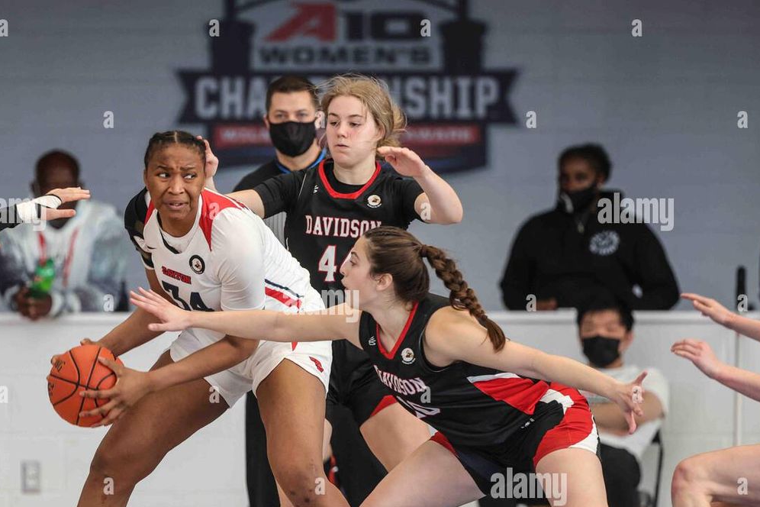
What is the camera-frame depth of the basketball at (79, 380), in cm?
810.2
